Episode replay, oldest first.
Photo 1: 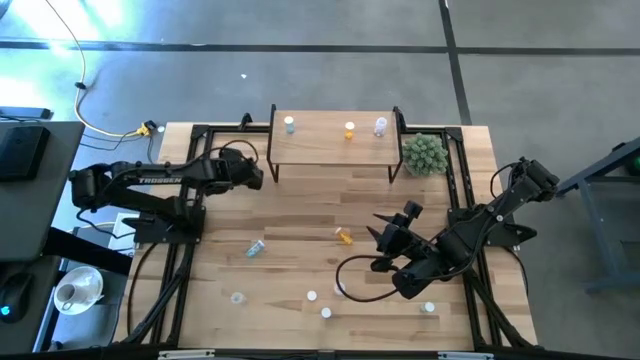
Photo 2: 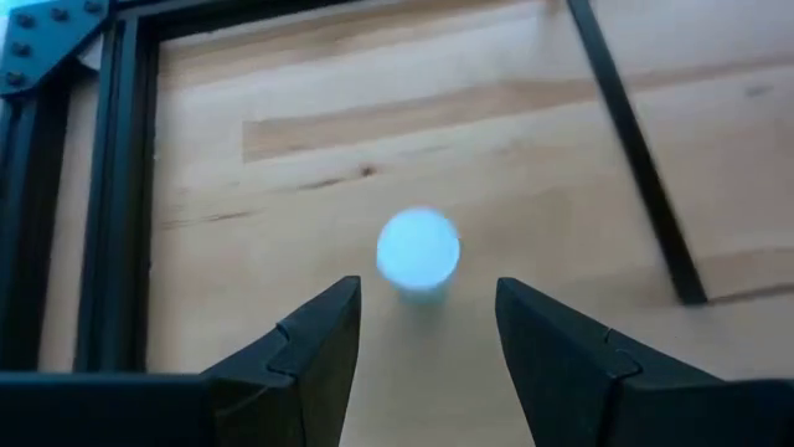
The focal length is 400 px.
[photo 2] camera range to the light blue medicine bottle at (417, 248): 0.141 m.
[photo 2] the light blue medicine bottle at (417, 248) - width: 0.030 m.
